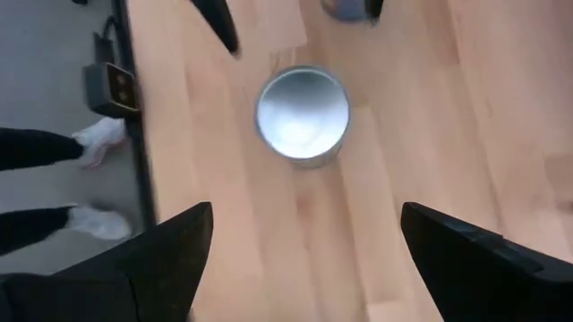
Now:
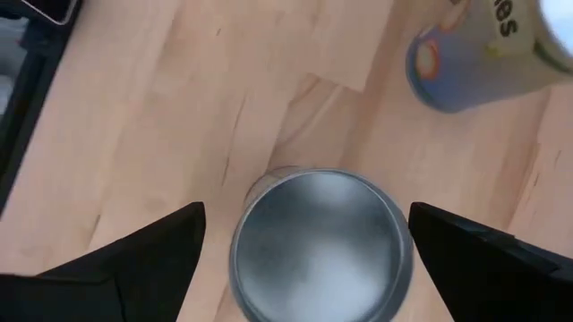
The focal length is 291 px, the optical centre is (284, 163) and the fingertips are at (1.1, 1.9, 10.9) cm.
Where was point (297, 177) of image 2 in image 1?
[279, 80]
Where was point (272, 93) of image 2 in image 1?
[258, 76]
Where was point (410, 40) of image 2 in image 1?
out of view
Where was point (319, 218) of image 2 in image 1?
[298, 94]
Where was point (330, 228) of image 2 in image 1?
[306, 95]
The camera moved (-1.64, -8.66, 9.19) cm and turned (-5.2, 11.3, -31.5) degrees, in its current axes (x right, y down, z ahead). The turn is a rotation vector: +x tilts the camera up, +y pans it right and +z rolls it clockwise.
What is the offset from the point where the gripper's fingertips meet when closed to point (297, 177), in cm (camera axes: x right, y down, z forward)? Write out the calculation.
In image 1: (279, 80)
Lens distortion: small
Without the rotation = (279, 80) rotated by (5.2, -11.3, 31.5) degrees = (276, 46)
Parallax in y = 46 - 177 = -131 px
Pixels from centre = 46 - 163 = -117 px
Depth = (focal length * move down - pixels from centre * move ahead) / parallax = (291 * (-8.66) - (-117) * 9.19) / (-131) = (-2520.06 - (-1075.23)) / (-131) = -1444.83 / (-131) = 11.0 cm
Right of the camera = (x - centre x) * depth / focal length = (297 - 284) * 11.0 / 291 = 0.5 cm
Down from the camera = (y - centre y) * depth / focal length = (177 - 163) * 11.0 / 291 = 0.5 cm
From the fingertips = (right, down, depth) - fingertips = (0.5, 0.5, 11.0) - (1.1, 1.9, 10.9) = (-0.6, -1.4, 0.1) cm
If I closed now, would that point be between the fingertips? maybe
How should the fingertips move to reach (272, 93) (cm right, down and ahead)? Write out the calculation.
In image 1: (258, 76)
Lens distortion: small
Without the rotation = (258, 76) rotated by (5.2, -11.3, 31.5) degrees = (260, 29)
Parallax in y = 29 - 93 = -64 px
Pixels from centre = 29 - 163 = -134 px
Depth = (focal length * move down - pixels from centre * move ahead) / parallax = (291 * (-8.66) - (-134) * 9.19) / (-64) = (-2520.06 - (-1231.46)) / (-64) = -1288.6 / (-64) = 20.1 cm
Right of the camera = (x - centre x) * depth / focal length = (272 - 284) * 20.1 / 291 = -0.8 cm
Down from the camera = (y - centre y) * depth / focal length = (93 - 163) * 20.1 / 291 = -4.8 cm
From the fingertips = (right, down, depth) - fingertips = (-0.8, -4.8, 20.1) - (1.1, 1.9, 10.9) = (-1.9, -6.7, 9.2) cm
If I closed now, would that point be between the fingertips? no
